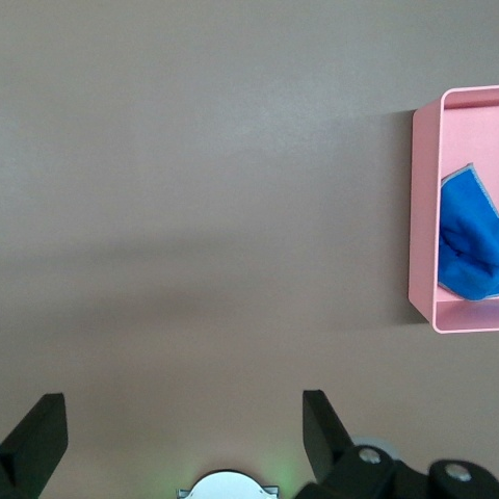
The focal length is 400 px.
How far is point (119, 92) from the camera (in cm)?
61.0
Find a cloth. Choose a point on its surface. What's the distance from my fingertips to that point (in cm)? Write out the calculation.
Where the fingertips would meet: at (186, 397), depth ≈ 16.4 cm
Cloth: at (476, 243), depth ≈ 56.5 cm
Forward = object depth - fingertip depth = 56.5 - 16.4 = 40.1 cm
Right of the fingertips ≈ 38.5 cm
Down from the fingertips ≈ -7.0 cm
Distance = sqrt(forward^2 + right^2 + down^2) = sqrt(40.1^2 + 38.5^2 + (-7.0)^2) = 56.0 cm
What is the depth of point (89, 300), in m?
0.68
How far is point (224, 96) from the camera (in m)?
0.60
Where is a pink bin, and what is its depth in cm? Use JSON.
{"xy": [488, 127], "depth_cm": 59.1}
